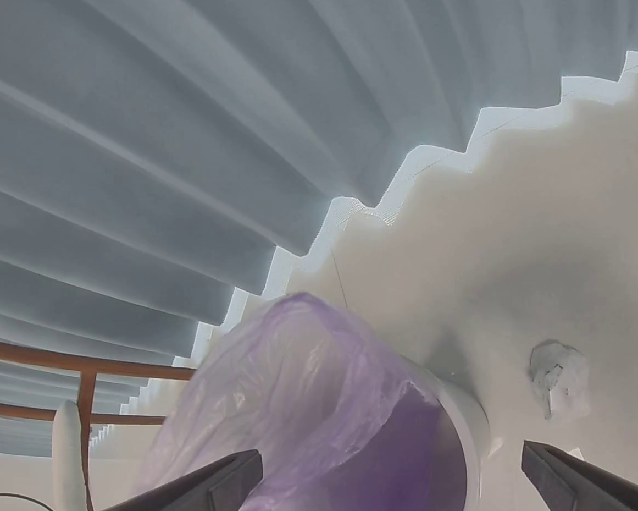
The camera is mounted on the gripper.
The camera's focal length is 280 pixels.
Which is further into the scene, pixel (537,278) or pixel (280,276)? Pixel (280,276).
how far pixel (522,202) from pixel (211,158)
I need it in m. About 0.525 m.
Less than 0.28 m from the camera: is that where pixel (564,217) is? No.
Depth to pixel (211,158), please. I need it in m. About 0.484 m.
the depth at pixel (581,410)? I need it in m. About 0.226 m.
